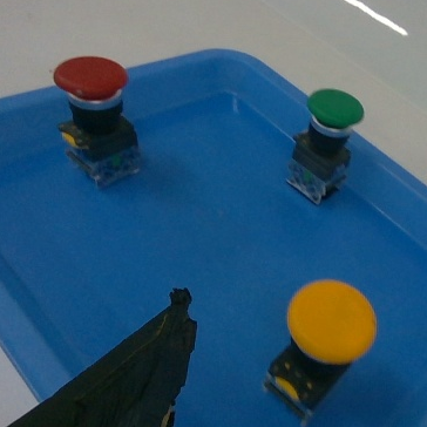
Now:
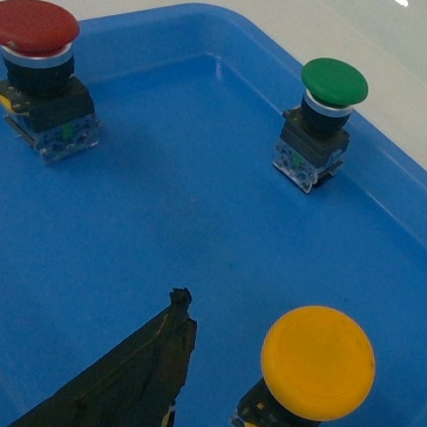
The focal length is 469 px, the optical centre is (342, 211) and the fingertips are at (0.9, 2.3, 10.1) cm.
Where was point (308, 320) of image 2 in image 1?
[321, 290]
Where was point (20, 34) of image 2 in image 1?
[83, 84]
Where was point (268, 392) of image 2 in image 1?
[293, 347]
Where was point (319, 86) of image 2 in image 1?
[323, 112]
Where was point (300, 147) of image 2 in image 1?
[310, 164]
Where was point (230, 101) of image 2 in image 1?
[246, 130]
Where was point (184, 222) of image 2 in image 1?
[214, 231]
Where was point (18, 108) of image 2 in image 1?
[80, 143]
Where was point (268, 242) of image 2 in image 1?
[285, 245]
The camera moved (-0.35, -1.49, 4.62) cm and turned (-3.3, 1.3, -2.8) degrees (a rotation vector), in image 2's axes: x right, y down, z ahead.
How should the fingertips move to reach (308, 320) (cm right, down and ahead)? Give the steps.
Same point in image 1: (321, 290)
Lens distortion: small
With the camera's turn undone = (321, 290) rotated by (3.3, -1.3, 2.8) degrees = (307, 261)
Parallax in y = 261 − 320 = -59 px
Pixels from centre = 261 − 211 = 50 px
Depth = (focal length × move down − pixels from centre × move ahead) ÷ parallax = (469 × (-1.49) − 50 × 4.62) ÷ (-59) = (-698.81 − 231) ÷ (-59) = -929.81 ÷ (-59) = 15.8 cm
Right of the camera = (x − centre x) × depth ÷ focal length = (308 − 342) × 15.8 ÷ 469 = -1.1 cm
Down from the camera = (y − centre y) × depth ÷ focal length = (320 − 211) × 15.8 ÷ 469 = 3.7 cm
From the fingertips = (right, down, depth) − fingertips = (-1.1, 3.7, 15.8) − (0.9, 2.3, 10.1) = (-2.0, 1.4, 5.7) cm
Between the fingers? no
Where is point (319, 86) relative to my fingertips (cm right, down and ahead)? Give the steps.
Same point in image 1: (323, 112)
Lens distortion: small
With the camera's turn undone = (323, 112) rotated by (3.3, -1.3, 2.8) degrees = (318, 82)
Parallax in y = 82 − 86 = -4 px, too small to triangulate
Estimated depth ≈ 24.9 cm
Right of the camera = (x − centre x) × depth ÷ focal length = (319 − 342) × 24.9 ÷ 469 = -1.2 cm
Down from the camera = (y − centre y) × depth ÷ focal length = (86 − 211) × 24.9 ÷ 469 = -6.6 cm
From the fingertips = (right, down, depth) − fingertips = (-1.2, -6.6, 24.9) − (0.9, 2.3, 10.1) = (-2.1, -8.9, 14.8) cm
Between the fingers? no
